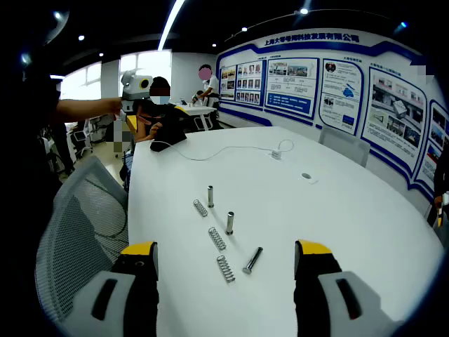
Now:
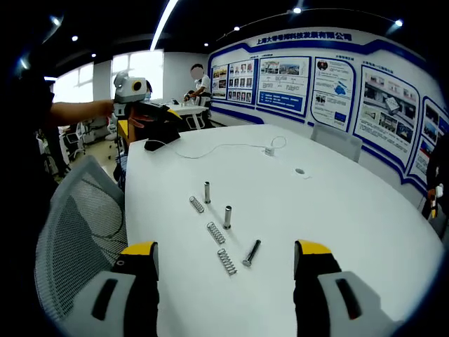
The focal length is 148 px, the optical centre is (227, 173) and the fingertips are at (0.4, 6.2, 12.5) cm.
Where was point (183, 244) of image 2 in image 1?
[184, 248]
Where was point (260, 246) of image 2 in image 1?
[261, 254]
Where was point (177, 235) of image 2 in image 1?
[178, 238]
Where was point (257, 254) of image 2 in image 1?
[258, 262]
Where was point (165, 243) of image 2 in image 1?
[166, 244]
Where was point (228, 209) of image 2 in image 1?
[230, 215]
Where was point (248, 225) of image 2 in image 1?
[250, 231]
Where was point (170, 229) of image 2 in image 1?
[173, 232]
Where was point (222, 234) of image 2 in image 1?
[223, 240]
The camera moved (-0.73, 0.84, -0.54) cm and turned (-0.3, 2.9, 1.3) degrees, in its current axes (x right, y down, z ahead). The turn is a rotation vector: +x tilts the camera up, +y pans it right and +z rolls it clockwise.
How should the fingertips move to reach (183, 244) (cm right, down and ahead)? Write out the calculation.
In image 1: (184, 248)
Lens distortion: too large to triangulate
Estimated depth: about 25.4 cm
Right of the camera: about -8.5 cm
Down from the camera: about 13.7 cm
From the fingertips = (right, down, depth) - fingertips = (-8.5, 13.7, 25.4) - (0.4, 6.2, 12.5) = (-8.9, 7.5, 12.9) cm
Between the fingers? no
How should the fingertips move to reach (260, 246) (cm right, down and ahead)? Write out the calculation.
In image 1: (261, 254)
Lens distortion: too large to triangulate
Estimated depth: about 26.1 cm
Right of the camera: about 6.4 cm
Down from the camera: about 14.3 cm
From the fingertips = (right, down, depth) - fingertips = (6.4, 14.3, 26.1) - (0.4, 6.2, 12.5) = (6.0, 8.1, 13.6) cm
Between the fingers? no
